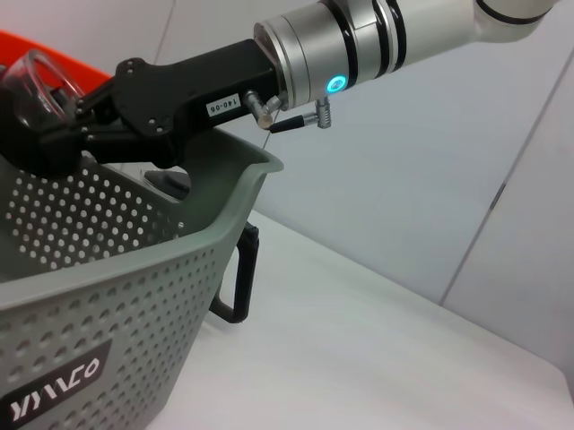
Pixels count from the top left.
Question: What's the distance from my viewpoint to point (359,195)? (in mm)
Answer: 926 mm.

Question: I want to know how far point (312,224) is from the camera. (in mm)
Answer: 963 mm.

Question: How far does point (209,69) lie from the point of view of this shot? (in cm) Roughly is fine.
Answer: 34 cm.

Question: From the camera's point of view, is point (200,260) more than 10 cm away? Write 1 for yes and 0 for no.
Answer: 1

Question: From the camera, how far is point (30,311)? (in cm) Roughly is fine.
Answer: 17 cm.

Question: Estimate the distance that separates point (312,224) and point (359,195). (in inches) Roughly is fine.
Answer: 4 in.

